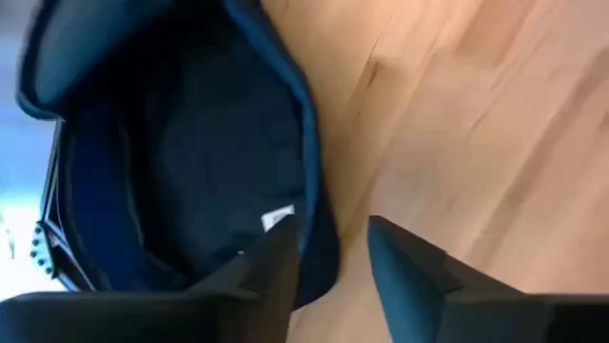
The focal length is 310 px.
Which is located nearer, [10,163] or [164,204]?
[164,204]

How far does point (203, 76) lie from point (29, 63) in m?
0.157

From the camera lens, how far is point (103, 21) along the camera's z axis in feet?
0.779

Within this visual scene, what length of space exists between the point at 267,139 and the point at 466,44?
6.91 inches

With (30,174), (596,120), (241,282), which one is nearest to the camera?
(241,282)

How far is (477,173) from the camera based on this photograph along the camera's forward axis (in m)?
0.217

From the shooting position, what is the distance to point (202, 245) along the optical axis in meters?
0.331

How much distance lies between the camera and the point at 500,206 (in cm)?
21.3

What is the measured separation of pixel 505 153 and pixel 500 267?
80 millimetres

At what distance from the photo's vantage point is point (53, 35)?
264 mm

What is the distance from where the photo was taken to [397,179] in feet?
0.792

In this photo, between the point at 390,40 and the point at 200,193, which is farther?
the point at 200,193

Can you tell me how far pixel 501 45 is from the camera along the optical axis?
204 mm

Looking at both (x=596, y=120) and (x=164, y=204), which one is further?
(x=164, y=204)

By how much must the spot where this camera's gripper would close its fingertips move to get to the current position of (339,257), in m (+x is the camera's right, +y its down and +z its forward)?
(0.018, 0.053, 0.157)

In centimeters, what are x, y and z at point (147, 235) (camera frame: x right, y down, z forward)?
(-18.1, 7.0, 34.9)

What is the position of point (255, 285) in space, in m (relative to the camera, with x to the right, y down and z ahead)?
(-0.010, 0.021, 0.058)

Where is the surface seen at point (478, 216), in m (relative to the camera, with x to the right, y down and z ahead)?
(0.123, 0.030, 0.219)

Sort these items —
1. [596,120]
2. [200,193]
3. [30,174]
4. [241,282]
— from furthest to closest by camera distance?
[30,174], [200,193], [596,120], [241,282]

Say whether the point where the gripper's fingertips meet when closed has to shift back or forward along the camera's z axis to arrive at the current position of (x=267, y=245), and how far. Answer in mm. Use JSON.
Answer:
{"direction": "back", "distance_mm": 32}

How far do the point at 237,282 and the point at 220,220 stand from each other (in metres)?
0.273

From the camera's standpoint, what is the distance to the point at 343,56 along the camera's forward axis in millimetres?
252

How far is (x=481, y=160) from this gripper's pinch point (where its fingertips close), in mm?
157

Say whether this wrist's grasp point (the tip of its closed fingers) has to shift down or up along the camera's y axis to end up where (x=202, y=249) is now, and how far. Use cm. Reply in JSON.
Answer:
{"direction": "down", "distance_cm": 6.2}

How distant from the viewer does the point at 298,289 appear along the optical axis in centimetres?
25.9

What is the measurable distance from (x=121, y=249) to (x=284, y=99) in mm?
259
